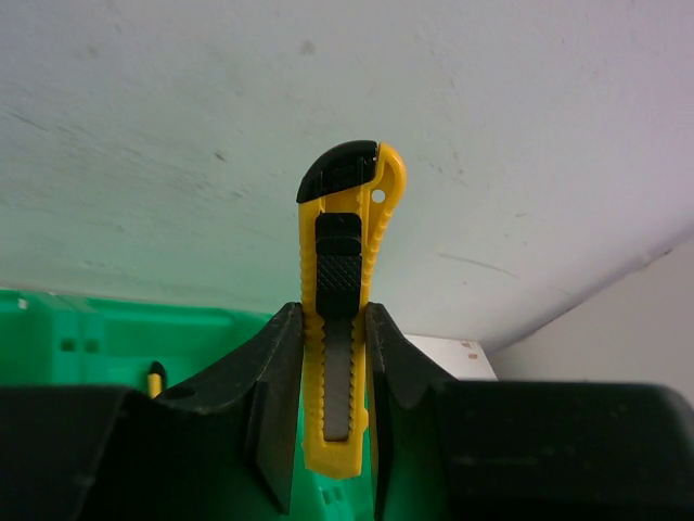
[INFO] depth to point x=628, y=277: 61.4 cm
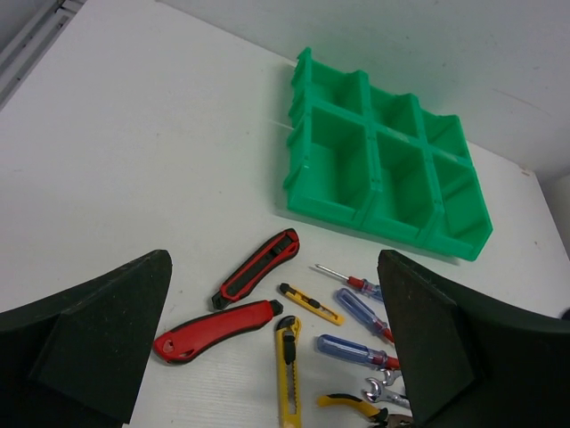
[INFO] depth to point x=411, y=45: 67.9 cm
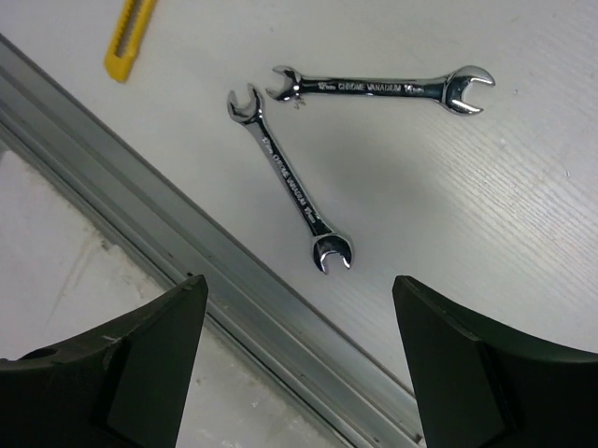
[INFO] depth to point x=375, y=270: 26.3 cm
